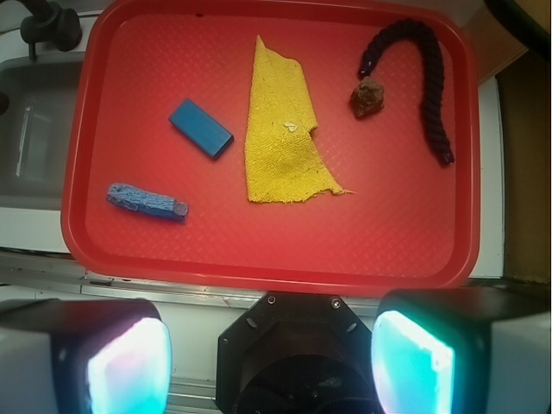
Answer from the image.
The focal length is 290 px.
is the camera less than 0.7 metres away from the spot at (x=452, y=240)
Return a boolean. True
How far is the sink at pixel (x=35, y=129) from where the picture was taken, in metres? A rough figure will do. 0.30 metres
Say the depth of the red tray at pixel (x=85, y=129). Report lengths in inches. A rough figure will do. 11 inches
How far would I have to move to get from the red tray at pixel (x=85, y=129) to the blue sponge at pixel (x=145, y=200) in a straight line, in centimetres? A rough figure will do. 10 centimetres
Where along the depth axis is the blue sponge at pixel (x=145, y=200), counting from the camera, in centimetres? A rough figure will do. 27 centimetres
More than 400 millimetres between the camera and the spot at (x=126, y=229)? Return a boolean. False
